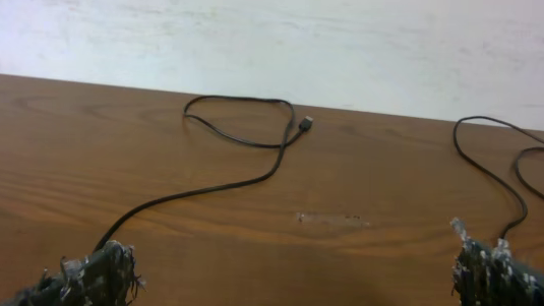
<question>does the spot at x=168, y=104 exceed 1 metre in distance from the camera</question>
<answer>nope</answer>
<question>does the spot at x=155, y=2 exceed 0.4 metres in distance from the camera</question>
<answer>yep</answer>
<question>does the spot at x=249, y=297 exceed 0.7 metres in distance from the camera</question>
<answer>nope</answer>
